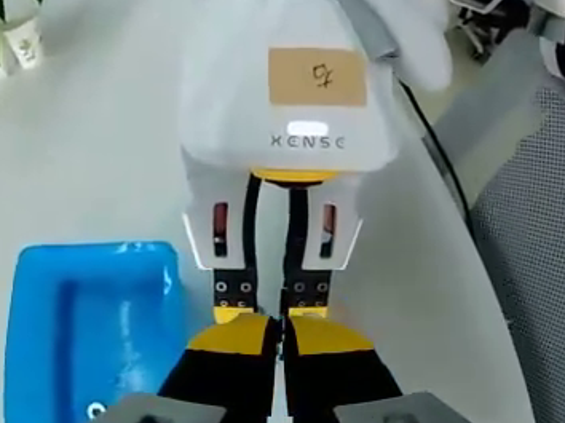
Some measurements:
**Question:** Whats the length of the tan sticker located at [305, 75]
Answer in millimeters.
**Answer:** Roughly 24mm.

